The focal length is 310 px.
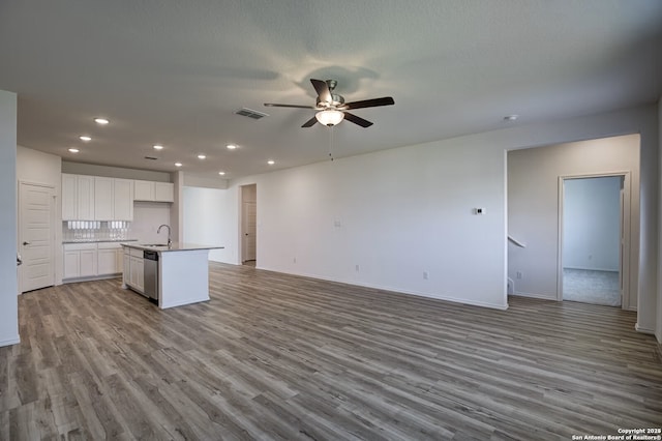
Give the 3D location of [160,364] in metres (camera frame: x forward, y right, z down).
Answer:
(2.90, -1.61, 1.37)

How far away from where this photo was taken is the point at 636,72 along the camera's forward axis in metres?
2.90

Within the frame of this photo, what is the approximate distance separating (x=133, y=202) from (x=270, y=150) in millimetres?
4641

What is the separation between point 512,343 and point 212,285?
550 centimetres

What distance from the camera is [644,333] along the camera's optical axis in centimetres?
373

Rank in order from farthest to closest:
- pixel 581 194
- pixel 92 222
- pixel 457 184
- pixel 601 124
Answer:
pixel 581 194
pixel 92 222
pixel 457 184
pixel 601 124

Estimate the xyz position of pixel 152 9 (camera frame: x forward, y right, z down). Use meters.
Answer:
(2.01, -1.17, -1.38)

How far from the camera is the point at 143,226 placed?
8.38m

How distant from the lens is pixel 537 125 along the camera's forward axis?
14.5ft

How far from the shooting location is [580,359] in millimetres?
3014

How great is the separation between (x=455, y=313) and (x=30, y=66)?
564cm

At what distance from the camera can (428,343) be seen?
11.2ft

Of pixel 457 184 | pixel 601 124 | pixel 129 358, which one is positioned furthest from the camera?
pixel 457 184

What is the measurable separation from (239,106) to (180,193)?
5842 millimetres

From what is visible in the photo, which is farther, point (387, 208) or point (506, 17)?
point (387, 208)

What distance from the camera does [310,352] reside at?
319cm

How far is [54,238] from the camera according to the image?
6.39 metres

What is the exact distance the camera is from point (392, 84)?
3109 millimetres

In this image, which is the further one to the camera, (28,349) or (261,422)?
(28,349)

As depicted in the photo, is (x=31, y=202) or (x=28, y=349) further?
(x=31, y=202)

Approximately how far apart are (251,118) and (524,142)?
397 centimetres

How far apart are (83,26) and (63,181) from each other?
6112 millimetres

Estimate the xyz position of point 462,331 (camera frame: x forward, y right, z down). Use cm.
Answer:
(378, 163, 137)
